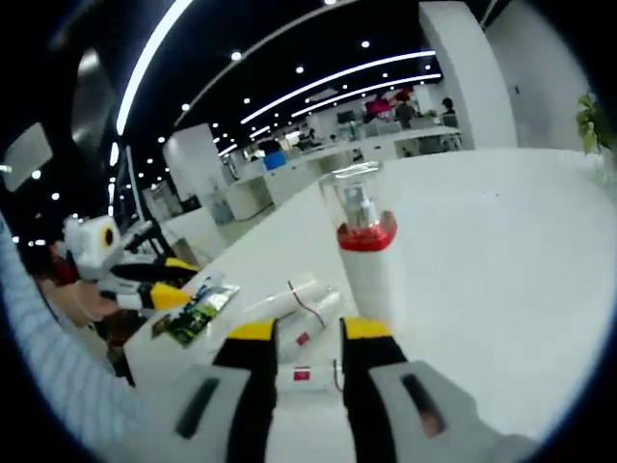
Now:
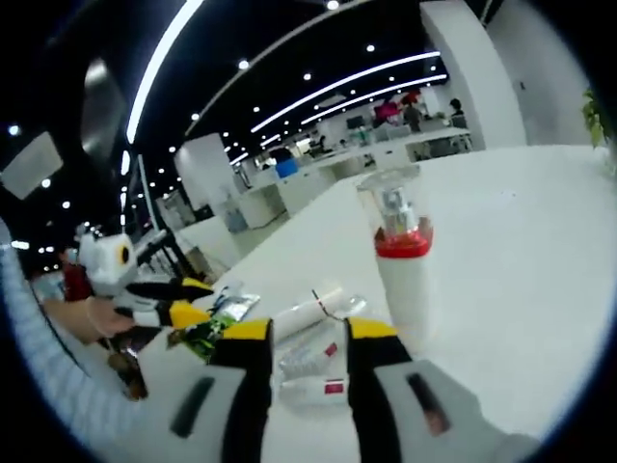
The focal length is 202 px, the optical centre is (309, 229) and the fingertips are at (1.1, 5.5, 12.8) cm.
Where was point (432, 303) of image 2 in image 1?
[396, 296]
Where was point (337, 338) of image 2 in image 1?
[308, 327]
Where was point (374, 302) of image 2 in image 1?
[348, 294]
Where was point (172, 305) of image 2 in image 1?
[154, 286]
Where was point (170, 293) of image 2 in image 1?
[153, 274]
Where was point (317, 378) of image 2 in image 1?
[287, 366]
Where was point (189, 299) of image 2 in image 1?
[171, 281]
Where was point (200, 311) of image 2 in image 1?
[180, 293]
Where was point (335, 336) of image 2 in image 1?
[306, 325]
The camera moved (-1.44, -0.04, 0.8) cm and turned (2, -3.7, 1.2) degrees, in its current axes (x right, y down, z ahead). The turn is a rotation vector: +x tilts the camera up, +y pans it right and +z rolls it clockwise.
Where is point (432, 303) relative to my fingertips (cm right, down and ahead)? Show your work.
Match in image 1: (396, 296)
Lens distortion: too large to triangulate
Depth ≈ 12.5 cm
Right of the camera ≈ 9.3 cm
Down from the camera ≈ 5.6 cm
From the fingertips = (right, down, depth) - fingertips = (9.3, 5.6, 12.5) - (1.1, 5.5, 12.8) = (8.2, 0.1, -0.3) cm
Would the fingertips close on that exact spot? no
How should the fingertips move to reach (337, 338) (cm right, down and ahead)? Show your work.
Match in image 1: (308, 327)
Lens distortion: too large to triangulate
Depth ≈ 18.8 cm
Right of the camera ≈ 3.0 cm
Down from the camera ≈ 11.3 cm
From the fingertips = (right, down, depth) - fingertips = (3.0, 11.3, 18.8) - (1.1, 5.5, 12.8) = (1.9, 5.8, 6.0) cm
Would the fingertips close on that exact spot? no
